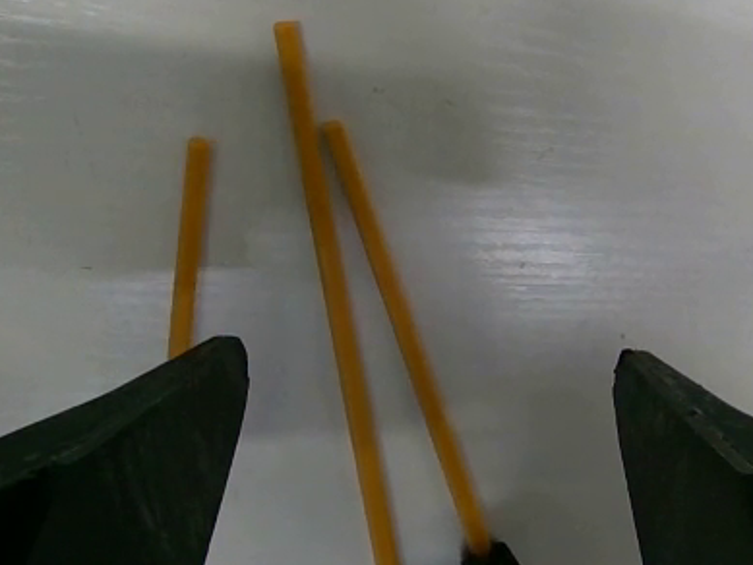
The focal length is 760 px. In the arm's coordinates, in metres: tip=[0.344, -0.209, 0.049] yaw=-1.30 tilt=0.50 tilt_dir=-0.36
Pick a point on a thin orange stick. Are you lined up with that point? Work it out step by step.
Thin orange stick: at (291, 53)
Where the gripper would land: (386, 278)
Offset right in the image ~ -0.016 m
Offset up in the image ~ 0.053 m
Image right, in the arm's axes = (cos(yaw), sin(yaw)) = (cos(-1.30), sin(-1.30)) = (0.267, -0.964)
Image up, in the arm's axes = (-sin(yaw), cos(yaw)) = (0.964, 0.267)
Move = offset right * image right + offset up * image up = -0.016 * (0.267, -0.964) + 0.053 * (0.964, 0.267) = (0.047, 0.030) m
Goal = tip + move = (0.344, -0.209) + (0.047, 0.030) = (0.391, -0.179) m
Length of the move = sqrt(0.047**2 + 0.030**2) = 0.056 m
Lined up (within 0.02 m)? 0.056 >= 0.02, so no
